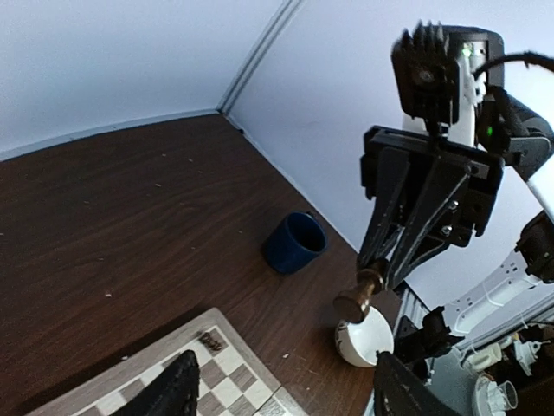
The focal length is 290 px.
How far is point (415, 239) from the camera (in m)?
0.14
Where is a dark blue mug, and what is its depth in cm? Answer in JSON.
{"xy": [291, 244], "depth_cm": 47.6}
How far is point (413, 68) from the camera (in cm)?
12.0
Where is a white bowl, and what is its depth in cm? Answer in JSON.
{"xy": [362, 335], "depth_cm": 50.9}
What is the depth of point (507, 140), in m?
0.19
